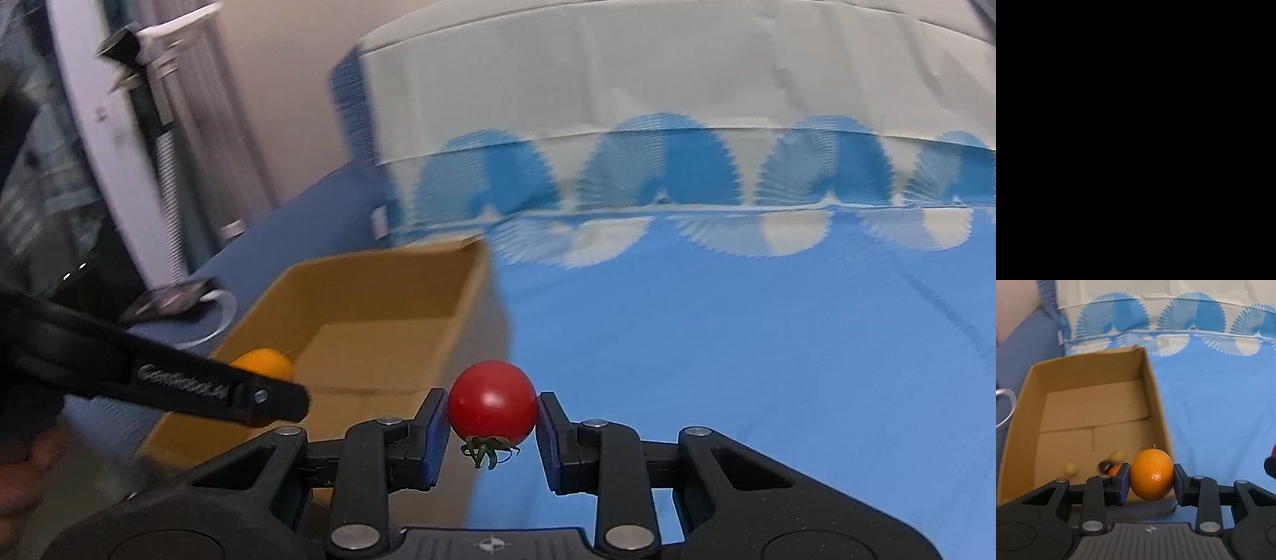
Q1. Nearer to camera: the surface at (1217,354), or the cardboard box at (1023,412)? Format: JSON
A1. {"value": "cardboard box at (1023,412)"}

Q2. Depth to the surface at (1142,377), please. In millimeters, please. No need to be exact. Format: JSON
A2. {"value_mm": 506}

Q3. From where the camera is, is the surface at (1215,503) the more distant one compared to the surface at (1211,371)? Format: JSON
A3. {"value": false}

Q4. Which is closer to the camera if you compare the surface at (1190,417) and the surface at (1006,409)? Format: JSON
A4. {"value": "surface at (1006,409)"}

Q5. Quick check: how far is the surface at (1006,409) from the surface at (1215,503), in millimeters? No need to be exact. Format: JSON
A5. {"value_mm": 400}

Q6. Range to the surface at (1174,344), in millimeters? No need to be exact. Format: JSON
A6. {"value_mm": 648}

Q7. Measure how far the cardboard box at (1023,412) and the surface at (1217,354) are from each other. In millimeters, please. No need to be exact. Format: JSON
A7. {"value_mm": 603}

